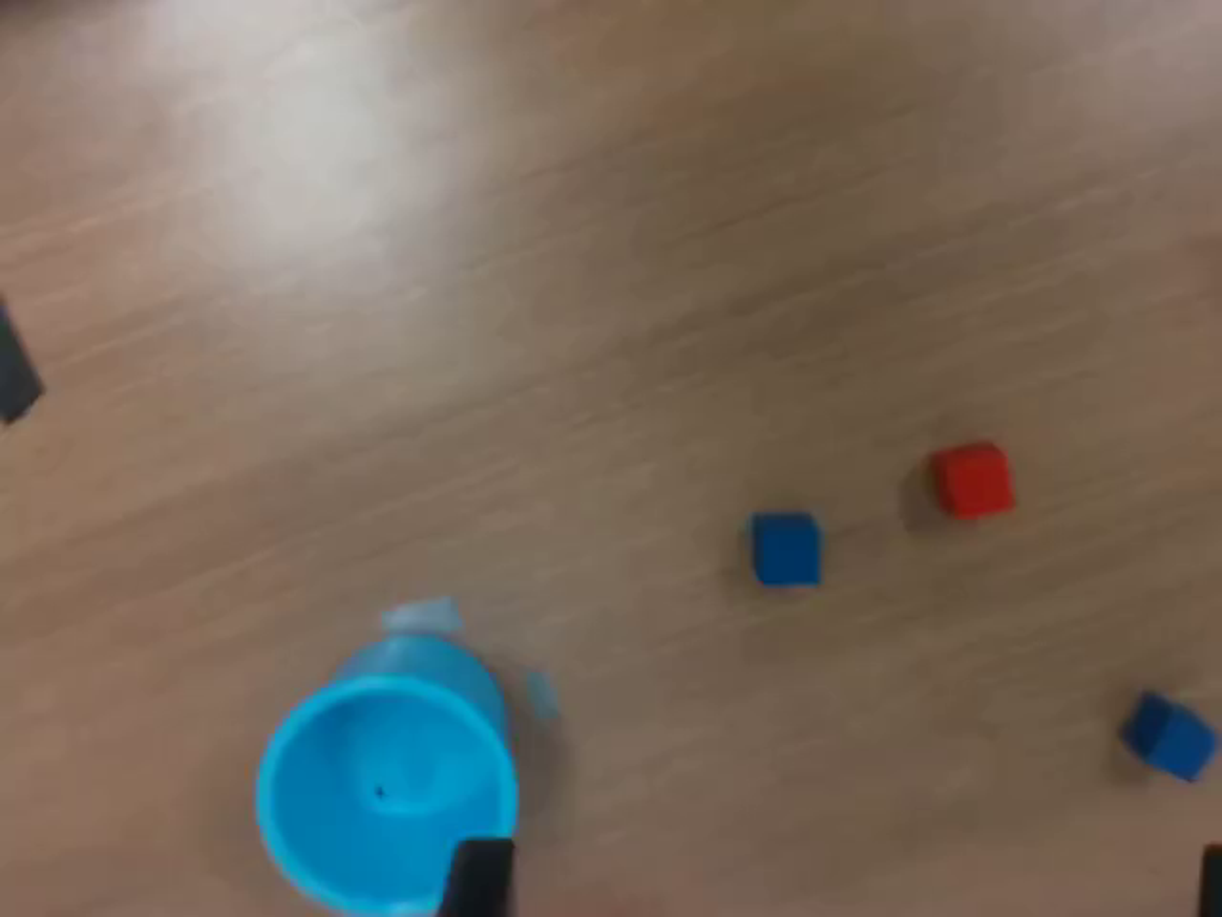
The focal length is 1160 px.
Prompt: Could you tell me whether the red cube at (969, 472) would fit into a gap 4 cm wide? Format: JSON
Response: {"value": true}

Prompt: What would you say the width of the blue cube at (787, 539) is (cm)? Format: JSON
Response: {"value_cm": 2.8}

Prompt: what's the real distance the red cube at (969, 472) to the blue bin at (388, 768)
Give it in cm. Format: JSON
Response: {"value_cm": 28.4}

